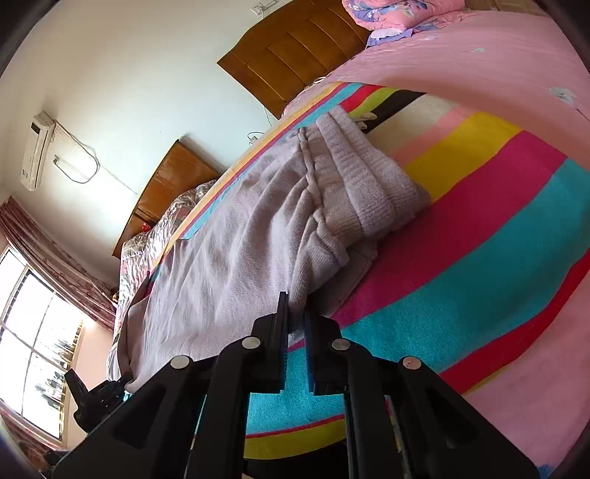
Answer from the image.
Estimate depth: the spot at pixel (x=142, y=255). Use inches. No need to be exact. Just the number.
63
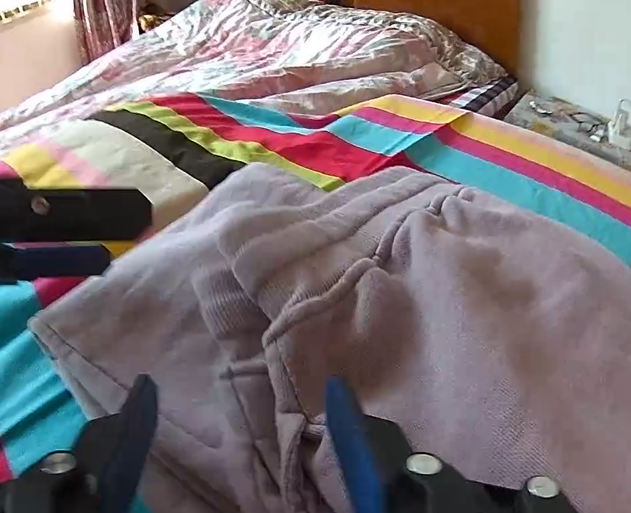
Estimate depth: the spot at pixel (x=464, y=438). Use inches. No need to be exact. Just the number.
5
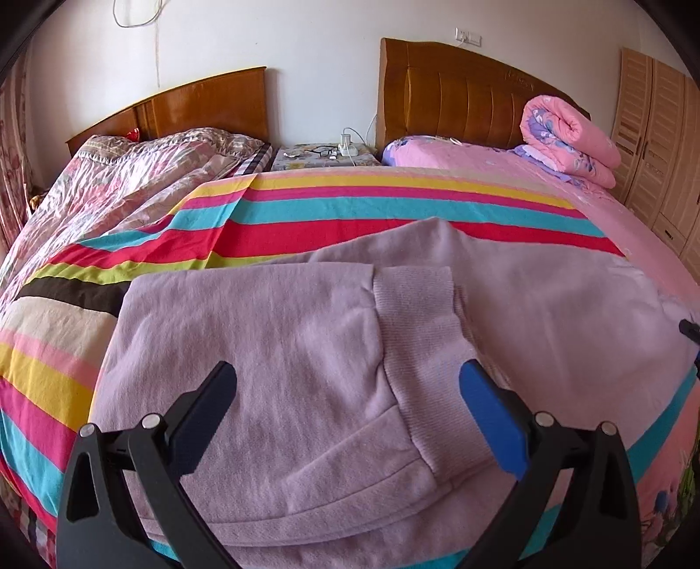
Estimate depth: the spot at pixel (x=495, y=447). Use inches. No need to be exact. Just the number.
3
